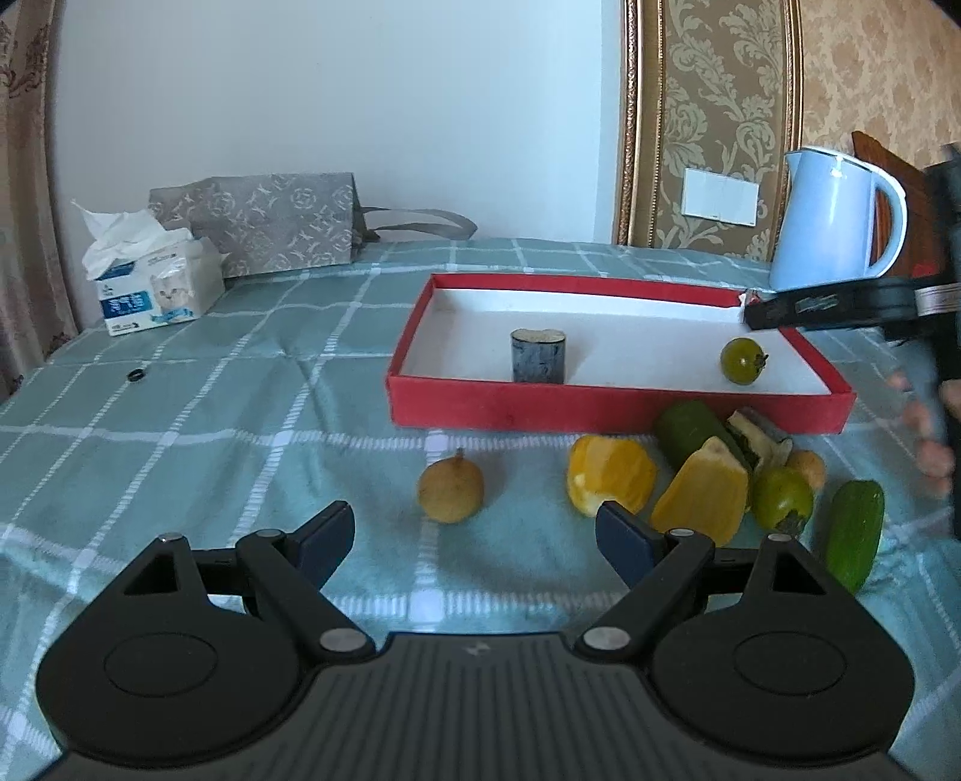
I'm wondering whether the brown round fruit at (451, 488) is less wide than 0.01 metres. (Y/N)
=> N
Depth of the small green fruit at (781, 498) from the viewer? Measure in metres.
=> Approximately 0.173 metres.
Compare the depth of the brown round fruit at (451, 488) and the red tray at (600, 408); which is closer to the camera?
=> Should be the brown round fruit.
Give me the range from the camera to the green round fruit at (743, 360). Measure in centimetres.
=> I'd say 28.6 centimetres.
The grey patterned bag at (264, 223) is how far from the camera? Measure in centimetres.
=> 48.1 centimetres from the camera.
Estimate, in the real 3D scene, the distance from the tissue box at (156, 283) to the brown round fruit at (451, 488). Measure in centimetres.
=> approx 39.7 centimetres
